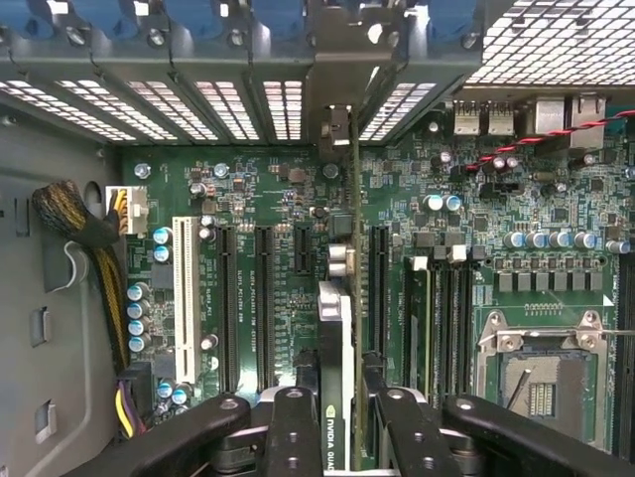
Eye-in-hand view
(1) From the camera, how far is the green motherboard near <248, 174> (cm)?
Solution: 21.0 centimeters
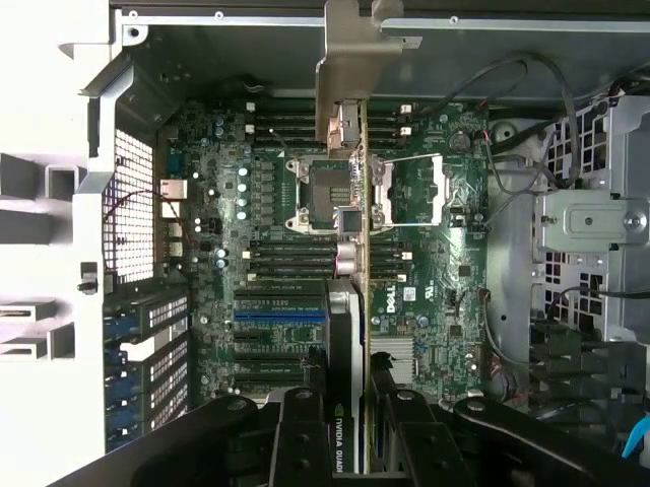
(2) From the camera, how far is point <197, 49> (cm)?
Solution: 27.6 centimeters
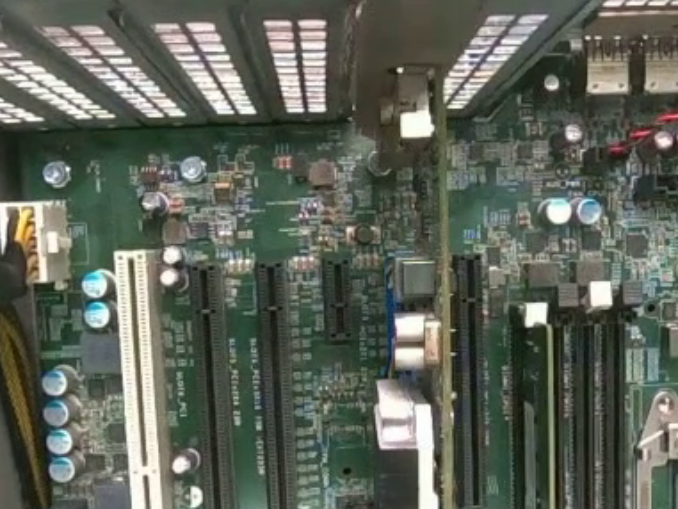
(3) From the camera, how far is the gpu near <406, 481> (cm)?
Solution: 12.7 centimeters
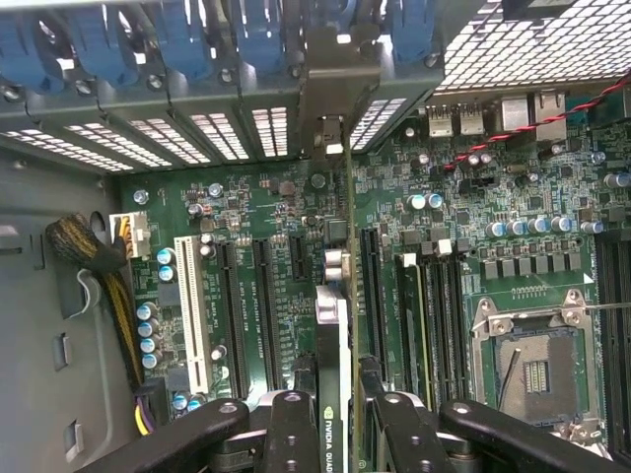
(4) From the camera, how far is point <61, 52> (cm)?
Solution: 10.5 centimeters
